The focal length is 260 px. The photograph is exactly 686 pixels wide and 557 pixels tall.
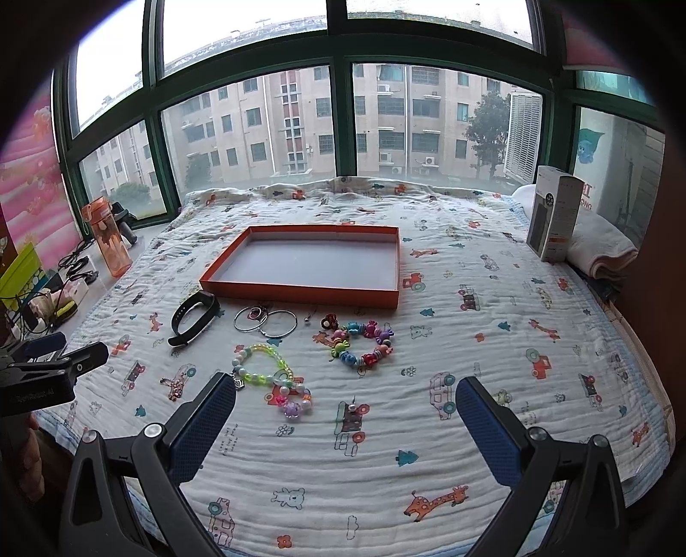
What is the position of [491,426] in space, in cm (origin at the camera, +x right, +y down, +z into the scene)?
(5.0, 4.4, 7.2)

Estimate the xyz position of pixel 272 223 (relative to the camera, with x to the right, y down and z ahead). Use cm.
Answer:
(-16.6, -16.8, 57.2)

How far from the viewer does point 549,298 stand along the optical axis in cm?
32.7

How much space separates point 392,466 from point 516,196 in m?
0.72

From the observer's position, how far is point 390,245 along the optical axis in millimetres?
467

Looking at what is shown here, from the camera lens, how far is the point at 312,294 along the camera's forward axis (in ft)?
1.13

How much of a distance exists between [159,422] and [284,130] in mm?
723

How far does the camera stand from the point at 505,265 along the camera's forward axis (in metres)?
0.41

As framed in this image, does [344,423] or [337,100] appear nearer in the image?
[344,423]

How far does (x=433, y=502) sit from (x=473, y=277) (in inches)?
12.96

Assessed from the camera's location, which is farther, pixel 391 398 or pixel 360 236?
pixel 360 236

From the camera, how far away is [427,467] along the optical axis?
0.588 ft

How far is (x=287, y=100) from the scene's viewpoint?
55.6 centimetres

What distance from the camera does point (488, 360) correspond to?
261 millimetres

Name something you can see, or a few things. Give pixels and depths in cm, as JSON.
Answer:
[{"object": "quilted cotton bedspread", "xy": [457, 350], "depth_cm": 27.8}]

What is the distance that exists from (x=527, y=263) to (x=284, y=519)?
52.5cm

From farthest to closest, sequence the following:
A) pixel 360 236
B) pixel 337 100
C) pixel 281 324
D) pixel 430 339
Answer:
pixel 337 100 → pixel 360 236 → pixel 281 324 → pixel 430 339

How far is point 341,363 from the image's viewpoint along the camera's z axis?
0.908 ft
